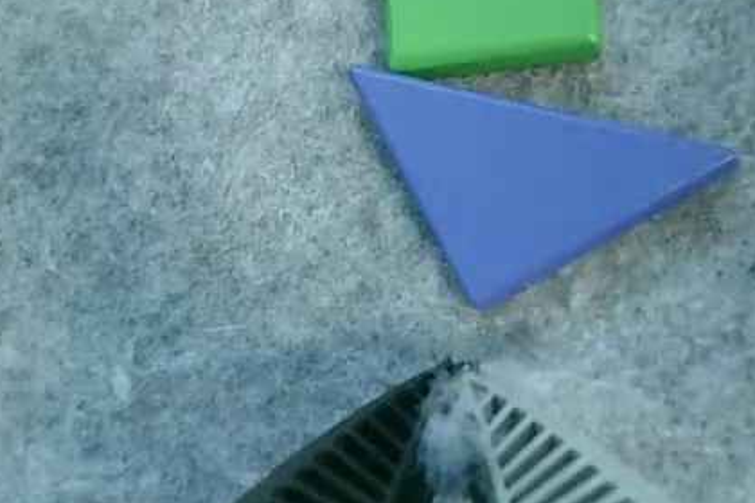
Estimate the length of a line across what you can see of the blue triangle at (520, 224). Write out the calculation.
Actual size ≈ 3.1 cm
Endpoints: (504, 300), (545, 108)
Apparent size = √((545 - 504)² + (300 - 108)²) = 196 px
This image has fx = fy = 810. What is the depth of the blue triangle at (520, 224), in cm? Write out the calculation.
Distance = focal length × actual size / apparent size = 810 × 3.1 / 196 = 12.8 cm
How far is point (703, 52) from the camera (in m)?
0.13
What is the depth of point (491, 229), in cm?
12.7
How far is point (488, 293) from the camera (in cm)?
12.7
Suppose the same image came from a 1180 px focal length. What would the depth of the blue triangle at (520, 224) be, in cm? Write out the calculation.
Distance = focal length × actual size / apparent size = 1180 × 3.1 / 196 = 18.7 cm
